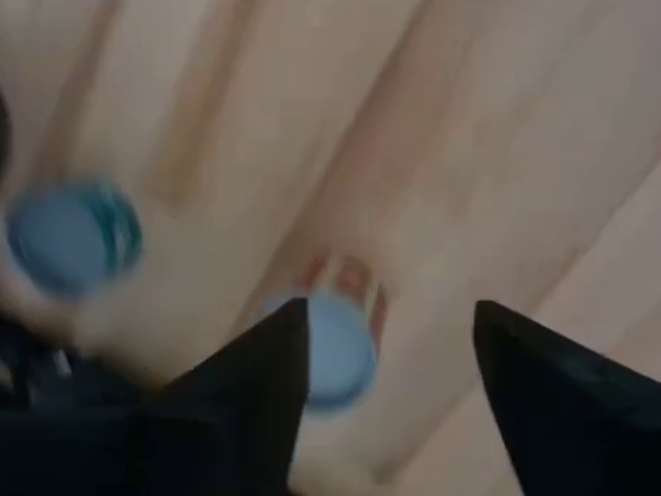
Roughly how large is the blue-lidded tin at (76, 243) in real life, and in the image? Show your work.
Real size ≈ 6.1 cm
Opposite edges: (60, 185), (90, 291)
Size in the image = √((90 − 60)² + (291 − 185)²) = 110 px
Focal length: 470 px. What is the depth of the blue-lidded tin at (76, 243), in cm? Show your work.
Distance from the camera = focal length × real size ÷ size in the image = 470 × 6.1 ÷ 110 = 26.1 cm
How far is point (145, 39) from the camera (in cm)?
24.9
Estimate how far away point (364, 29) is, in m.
0.238
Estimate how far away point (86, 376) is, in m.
0.288
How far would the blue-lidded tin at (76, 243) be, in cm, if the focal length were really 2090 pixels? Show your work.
Distance from the camera = focal length × real size ÷ size in the image = 2090 × 6.1 ÷ 110 = 115.9 cm
